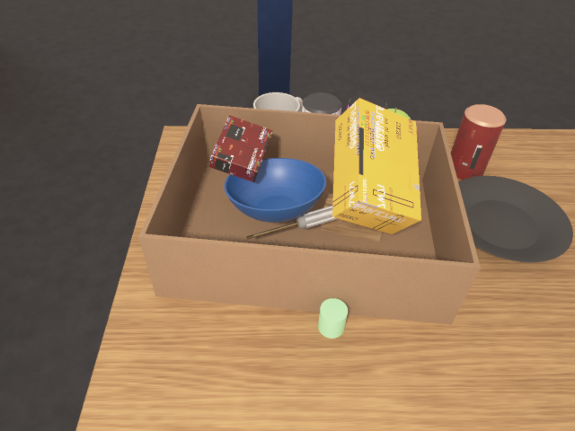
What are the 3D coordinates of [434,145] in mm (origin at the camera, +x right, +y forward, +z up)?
(241, 754, 114)

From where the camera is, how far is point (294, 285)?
58.4 cm

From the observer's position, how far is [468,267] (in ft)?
1.731

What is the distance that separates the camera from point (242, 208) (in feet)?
2.044

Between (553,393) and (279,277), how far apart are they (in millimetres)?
354

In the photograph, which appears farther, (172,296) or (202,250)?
(172,296)

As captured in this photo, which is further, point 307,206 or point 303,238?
point 303,238

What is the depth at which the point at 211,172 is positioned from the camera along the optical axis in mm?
816

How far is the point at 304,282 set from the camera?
57.7cm

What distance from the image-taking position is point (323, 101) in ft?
2.528

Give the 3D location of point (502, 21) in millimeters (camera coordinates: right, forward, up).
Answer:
(1574, 3367, 1417)

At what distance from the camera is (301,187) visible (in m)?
0.709

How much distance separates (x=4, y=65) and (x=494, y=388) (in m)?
3.072

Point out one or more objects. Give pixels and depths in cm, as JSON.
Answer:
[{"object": "plate", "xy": [515, 219], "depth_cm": 75.2}, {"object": "screwdriver", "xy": [305, 221], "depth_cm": 65.7}]

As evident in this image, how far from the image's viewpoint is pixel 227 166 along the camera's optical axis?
2.201 ft

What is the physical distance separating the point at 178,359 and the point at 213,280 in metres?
0.105

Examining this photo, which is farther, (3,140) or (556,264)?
(3,140)

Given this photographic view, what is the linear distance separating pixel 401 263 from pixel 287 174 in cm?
26.0
